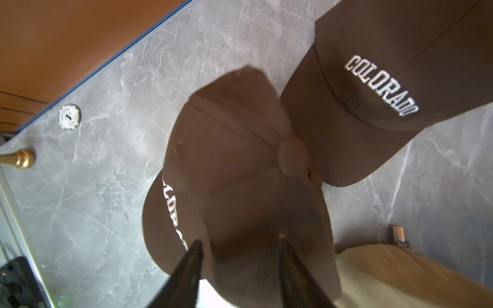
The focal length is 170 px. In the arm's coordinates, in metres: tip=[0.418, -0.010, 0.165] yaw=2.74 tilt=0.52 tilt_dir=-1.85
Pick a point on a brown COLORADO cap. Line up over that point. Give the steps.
Brown COLORADO cap: pixel (394, 69)
Going straight down, the gripper lands at: (248, 194)
Gap right in the image ≈ 0.132 m
Gap up in the image ≈ 0.119 m
Image right, in the arm's axes = (cos(yaw), sin(yaw)) = (cos(2.74), sin(2.74)) = (-0.920, 0.391)
Image up, in the arm's axes = (-sin(yaw), cos(yaw)) = (-0.391, -0.920)
Move = gap right * image right + gap up * image up = 0.132 * (-0.920, 0.391) + 0.119 * (-0.391, -0.920) = (-0.168, -0.058) m
Goal = tip + move = (0.418, -0.010) + (-0.168, -0.058) = (0.250, -0.068) m
Length of the move = sqrt((-0.168)^2 + (-0.058)^2) = 0.178 m
Lined up before the move (within 0.02 m)? 0.178 >= 0.02, so no
